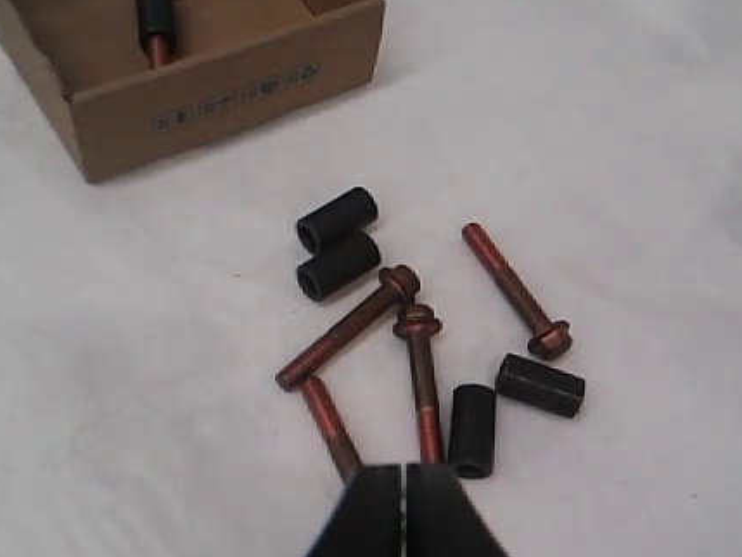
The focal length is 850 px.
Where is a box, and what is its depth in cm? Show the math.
Pixel: (229, 94)
Edges: (6, 53), (377, 53)
Apparent size = 377 - 6 = 371 px
Real size: about 16.8 cm
Depth = focal length * real size / apparent size = 850 * 16.8 / 371 = 38.5 cm
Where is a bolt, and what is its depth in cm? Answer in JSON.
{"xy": [332, 426], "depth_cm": 32.5}
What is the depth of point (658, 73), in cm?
47.5
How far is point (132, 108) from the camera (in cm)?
34.8
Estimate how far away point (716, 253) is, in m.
0.414
